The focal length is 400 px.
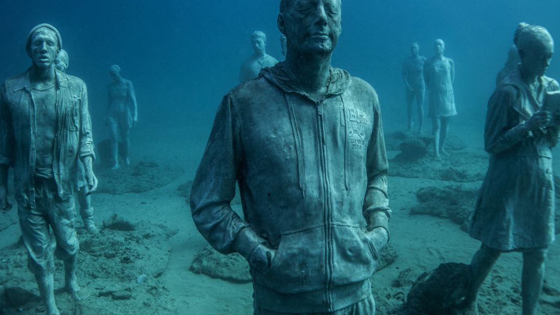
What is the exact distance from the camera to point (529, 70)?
3.53 metres

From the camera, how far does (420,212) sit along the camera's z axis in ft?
26.7

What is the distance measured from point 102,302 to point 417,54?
13.5 metres

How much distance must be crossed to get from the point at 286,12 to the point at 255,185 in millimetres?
878

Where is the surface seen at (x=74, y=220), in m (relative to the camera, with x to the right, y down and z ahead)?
(-2.25, 0.69, 4.27)

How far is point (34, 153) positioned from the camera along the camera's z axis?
3.81m

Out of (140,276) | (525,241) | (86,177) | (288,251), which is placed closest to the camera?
(288,251)

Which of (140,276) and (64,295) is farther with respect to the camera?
(140,276)

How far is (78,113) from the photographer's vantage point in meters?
4.10

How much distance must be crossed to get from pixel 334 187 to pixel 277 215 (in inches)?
12.0

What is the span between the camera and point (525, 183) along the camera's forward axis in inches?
140

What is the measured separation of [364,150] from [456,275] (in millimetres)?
2625

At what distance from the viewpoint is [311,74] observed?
6.52 ft

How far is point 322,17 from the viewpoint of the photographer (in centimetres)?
185

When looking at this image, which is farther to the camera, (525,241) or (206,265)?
(206,265)

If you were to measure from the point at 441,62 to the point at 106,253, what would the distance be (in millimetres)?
10932

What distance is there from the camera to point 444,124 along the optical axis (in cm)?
1288

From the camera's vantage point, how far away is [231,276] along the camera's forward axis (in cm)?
568

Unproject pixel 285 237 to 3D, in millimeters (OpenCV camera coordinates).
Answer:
(22, 369, 1844)

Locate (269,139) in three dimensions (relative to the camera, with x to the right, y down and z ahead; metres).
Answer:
(-0.05, -0.08, 1.88)

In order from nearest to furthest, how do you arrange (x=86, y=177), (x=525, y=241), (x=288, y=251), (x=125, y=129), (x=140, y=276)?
1. (x=288, y=251)
2. (x=525, y=241)
3. (x=86, y=177)
4. (x=140, y=276)
5. (x=125, y=129)

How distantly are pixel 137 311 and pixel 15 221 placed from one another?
577 centimetres

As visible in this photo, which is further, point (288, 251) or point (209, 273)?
point (209, 273)
